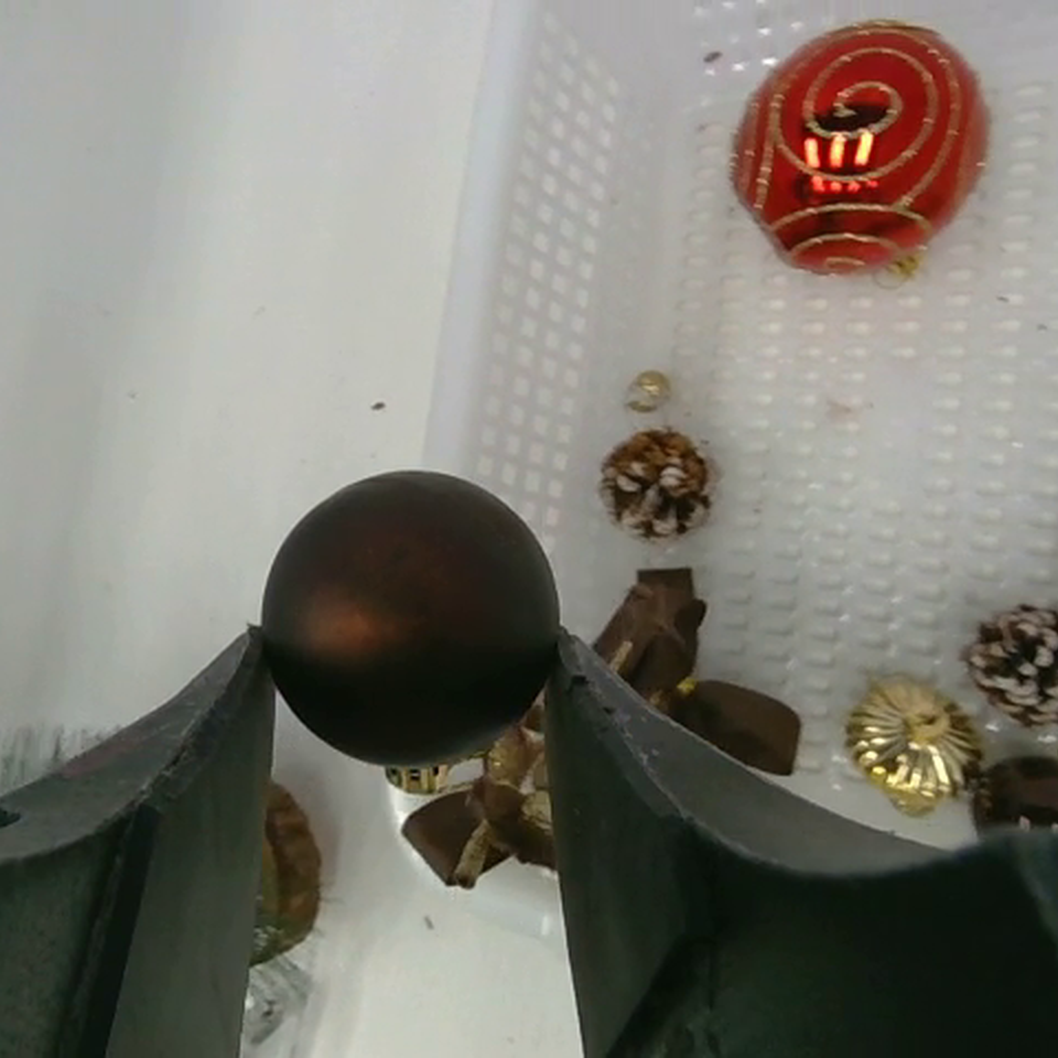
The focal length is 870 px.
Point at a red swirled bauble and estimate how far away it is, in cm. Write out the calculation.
Location: (858, 144)
Opposite edges: (780, 64), (942, 227)
Apparent size = sqrt((942 - 780)^2 + (227 - 64)^2) = 230 px
Real size ≈ 7.5 cm
Distance = focal length * real size / apparent size = 870 * 7.5 / 230 = 28.4 cm
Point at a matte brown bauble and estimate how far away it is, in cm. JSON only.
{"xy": [408, 613], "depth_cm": 12.2}
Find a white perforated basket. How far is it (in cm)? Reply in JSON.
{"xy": [552, 329], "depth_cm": 31.3}
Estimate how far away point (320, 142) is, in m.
0.456
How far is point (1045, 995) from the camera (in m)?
0.034
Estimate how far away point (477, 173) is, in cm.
28.6
